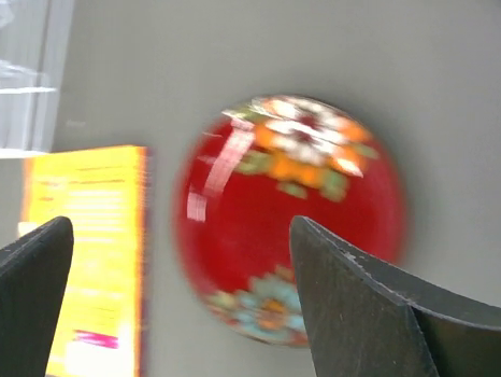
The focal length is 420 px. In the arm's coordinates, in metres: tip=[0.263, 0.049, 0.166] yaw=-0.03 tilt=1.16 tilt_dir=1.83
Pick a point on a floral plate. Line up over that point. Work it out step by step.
Floral plate: pixel (283, 157)
Spot straight below the gripper: (312, 237)
Offset right in the picture ≈ -0.014 m
Offset up in the picture ≈ 0.053 m
Picture right, in the arm's axes = (cos(yaw), sin(yaw)) = (cos(-0.03), sin(-0.03)) = (1.000, -0.030)
Picture up, in the arm's axes = (-sin(yaw), cos(yaw)) = (0.030, 1.000)
Move = offset right * picture right + offset up * picture up = -0.014 * (1.000, -0.030) + 0.053 * (0.030, 1.000) = (-0.012, 0.053) m
Target = tip + move = (0.263, 0.049) + (-0.012, 0.053) = (0.251, 0.102) m
Distance to move = sqrt((-0.012)^2 + 0.053^2) = 0.054 m
Lined up to begin with (within 0.02 m)? 0.054 >= 0.02, so no
